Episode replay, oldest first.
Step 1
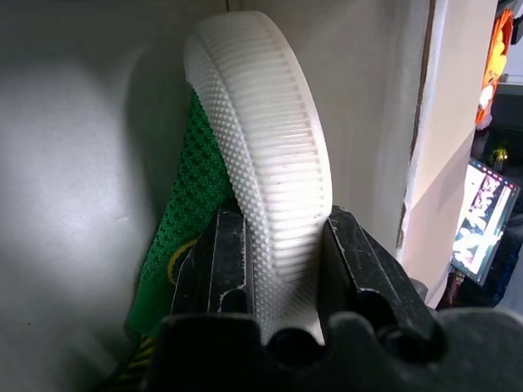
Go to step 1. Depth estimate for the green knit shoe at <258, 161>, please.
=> Around 72 millimeters
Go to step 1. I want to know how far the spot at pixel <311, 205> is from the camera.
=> Around 75 millimeters
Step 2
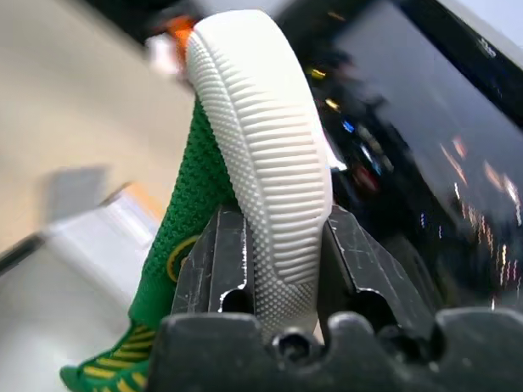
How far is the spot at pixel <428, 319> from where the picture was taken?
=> Around 66 millimeters
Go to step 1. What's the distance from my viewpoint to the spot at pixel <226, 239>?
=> Around 69 millimeters
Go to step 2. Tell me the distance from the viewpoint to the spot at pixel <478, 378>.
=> Around 51 millimeters
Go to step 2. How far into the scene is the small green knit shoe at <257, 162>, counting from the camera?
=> Around 74 millimeters
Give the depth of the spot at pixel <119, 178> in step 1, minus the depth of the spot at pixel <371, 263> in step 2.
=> 25 millimeters
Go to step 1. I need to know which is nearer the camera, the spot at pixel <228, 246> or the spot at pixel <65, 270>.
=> The spot at pixel <228, 246>
